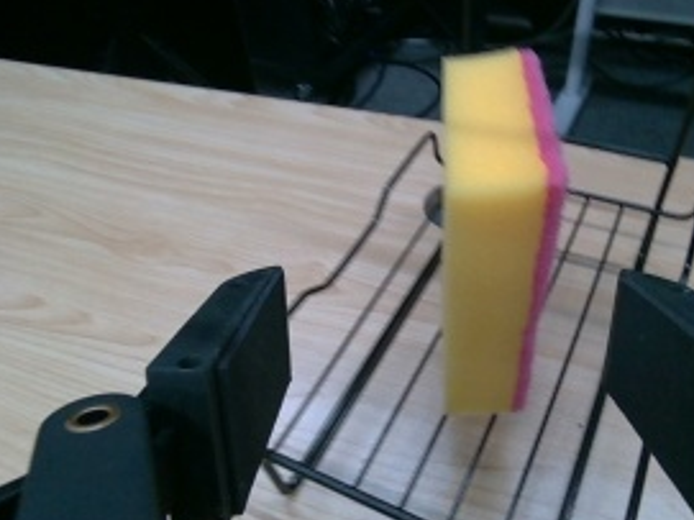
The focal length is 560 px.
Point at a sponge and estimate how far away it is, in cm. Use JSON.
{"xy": [505, 190], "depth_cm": 13.6}
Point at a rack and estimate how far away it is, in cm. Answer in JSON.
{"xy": [482, 480], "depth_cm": 23.1}
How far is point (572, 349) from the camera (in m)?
0.27
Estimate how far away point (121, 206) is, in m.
0.38
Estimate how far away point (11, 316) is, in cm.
31.6
